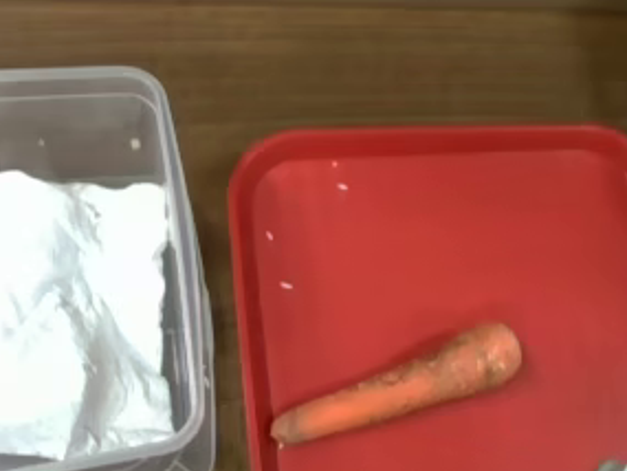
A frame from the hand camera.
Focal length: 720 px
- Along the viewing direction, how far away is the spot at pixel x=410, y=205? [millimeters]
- Estimated at 462 millimeters.
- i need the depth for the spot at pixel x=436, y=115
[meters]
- It's roughly 0.50 meters from the lens.
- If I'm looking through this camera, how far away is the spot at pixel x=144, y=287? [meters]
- It's about 0.39 meters away.
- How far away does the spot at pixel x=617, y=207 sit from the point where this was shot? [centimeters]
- Maybe 48 centimeters.
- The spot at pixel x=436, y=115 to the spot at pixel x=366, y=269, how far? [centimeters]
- Approximately 13 centimeters.
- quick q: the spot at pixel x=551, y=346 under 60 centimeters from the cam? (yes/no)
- yes
